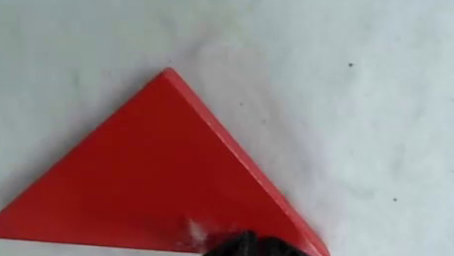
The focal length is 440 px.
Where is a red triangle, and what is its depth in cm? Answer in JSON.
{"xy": [151, 179], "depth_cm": 11.3}
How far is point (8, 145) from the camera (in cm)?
11.9
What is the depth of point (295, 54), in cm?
11.4
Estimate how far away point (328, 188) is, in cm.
12.6
